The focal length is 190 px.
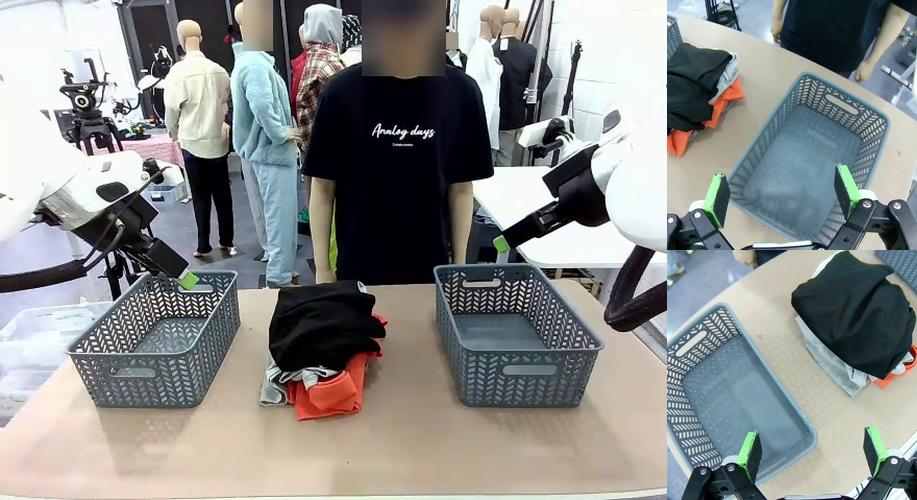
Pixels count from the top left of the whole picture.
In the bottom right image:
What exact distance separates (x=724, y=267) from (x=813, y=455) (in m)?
1.834

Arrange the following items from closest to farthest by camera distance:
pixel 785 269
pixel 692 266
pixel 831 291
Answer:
pixel 831 291 < pixel 785 269 < pixel 692 266

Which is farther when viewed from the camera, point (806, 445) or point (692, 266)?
point (692, 266)

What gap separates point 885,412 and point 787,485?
0.271 m

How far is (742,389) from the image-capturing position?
41.9 centimetres

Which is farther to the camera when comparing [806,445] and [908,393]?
[908,393]

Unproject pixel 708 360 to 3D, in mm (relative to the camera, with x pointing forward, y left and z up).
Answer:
(437, 203, 34)

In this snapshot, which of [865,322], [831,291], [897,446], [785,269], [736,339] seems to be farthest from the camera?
[785,269]

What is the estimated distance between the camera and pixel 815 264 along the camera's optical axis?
1.553 ft

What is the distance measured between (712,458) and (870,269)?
485mm

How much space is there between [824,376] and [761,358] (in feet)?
0.545

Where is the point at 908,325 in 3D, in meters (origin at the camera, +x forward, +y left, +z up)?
(0.287, -0.204, 0.088)

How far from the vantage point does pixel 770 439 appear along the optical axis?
394 millimetres

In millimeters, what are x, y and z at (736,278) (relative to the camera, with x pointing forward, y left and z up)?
(1527, 506, 855)

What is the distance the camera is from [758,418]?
0.405 m

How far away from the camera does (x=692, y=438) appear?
33.9 cm

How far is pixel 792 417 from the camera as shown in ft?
1.311

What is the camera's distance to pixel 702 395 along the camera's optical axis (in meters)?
0.424

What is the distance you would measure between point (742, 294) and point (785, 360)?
0.223 meters

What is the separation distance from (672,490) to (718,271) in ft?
6.708

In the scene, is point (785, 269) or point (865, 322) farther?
point (785, 269)

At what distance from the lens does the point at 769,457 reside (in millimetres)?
385

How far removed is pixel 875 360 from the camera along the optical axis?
0.981 feet
